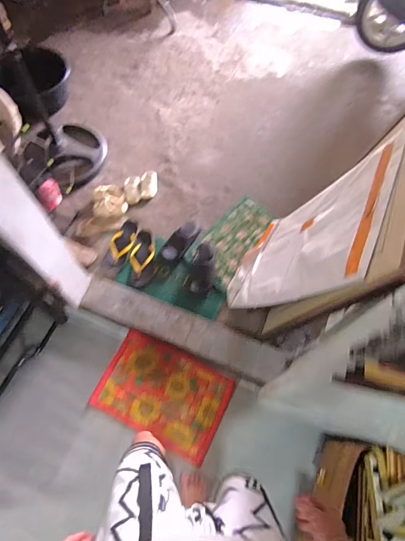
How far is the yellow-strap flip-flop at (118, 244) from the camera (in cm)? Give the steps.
Edge pixels: (131, 220), (108, 269)
Actual size ≈ 26.1 cm
Apparent size = √((131 - 108)² + (269 - 220)²) = 54 px
Focal length ≈ 330 px
Distance = focal length × actual size / apparent size = 330 × 26.1 / 54 = 159.5 cm
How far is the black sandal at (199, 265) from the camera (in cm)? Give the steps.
Edge pixels: (206, 242), (197, 295)
Actual size ≈ 24.4 cm
Apparent size = √((206 - 197)² + (295 - 242)²) = 54 px
Distance = focal length × actual size / apparent size = 330 × 24.4 / 54 = 149.1 cm
